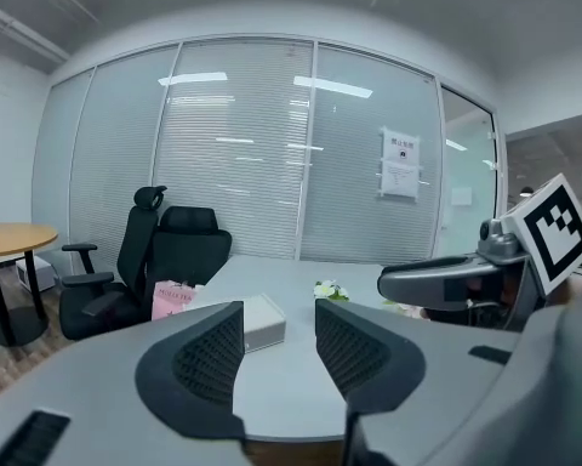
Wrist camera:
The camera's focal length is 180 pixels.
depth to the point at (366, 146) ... 114.5 centimetres
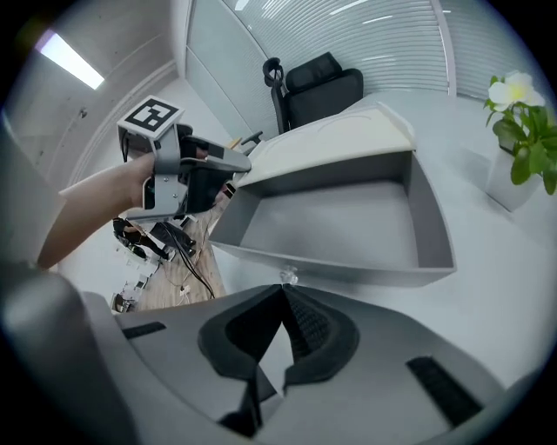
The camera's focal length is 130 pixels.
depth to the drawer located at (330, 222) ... 15.9 centimetres
